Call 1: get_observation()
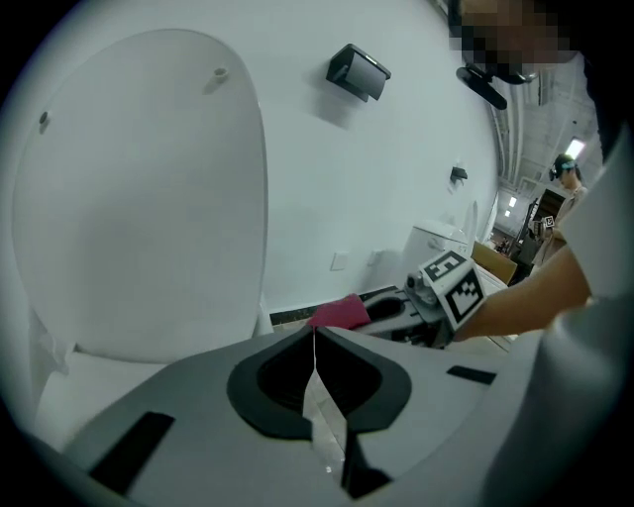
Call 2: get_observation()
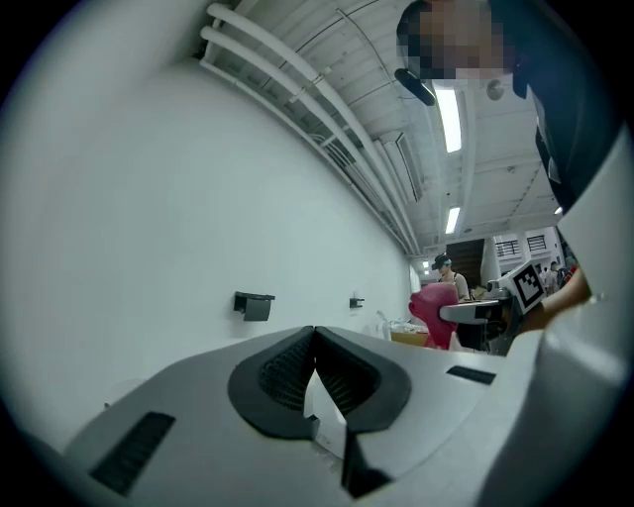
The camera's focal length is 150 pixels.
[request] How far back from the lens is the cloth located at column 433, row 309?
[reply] 204 mm
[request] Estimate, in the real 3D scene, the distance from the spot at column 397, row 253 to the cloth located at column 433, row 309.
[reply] 3793 mm
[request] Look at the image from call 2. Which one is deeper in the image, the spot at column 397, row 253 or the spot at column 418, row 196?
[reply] the spot at column 397, row 253
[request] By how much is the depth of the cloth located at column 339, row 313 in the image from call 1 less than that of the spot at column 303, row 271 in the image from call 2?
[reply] 795 mm
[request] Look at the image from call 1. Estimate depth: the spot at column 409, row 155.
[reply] 556 mm
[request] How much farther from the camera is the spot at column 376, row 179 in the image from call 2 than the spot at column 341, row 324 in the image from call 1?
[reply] 1435 mm
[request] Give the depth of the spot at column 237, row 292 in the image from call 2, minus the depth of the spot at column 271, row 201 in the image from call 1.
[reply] 208 mm
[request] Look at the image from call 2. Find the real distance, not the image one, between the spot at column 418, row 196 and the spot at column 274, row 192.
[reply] 2225 mm
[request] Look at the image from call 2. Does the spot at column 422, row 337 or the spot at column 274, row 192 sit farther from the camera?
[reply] the spot at column 422, row 337
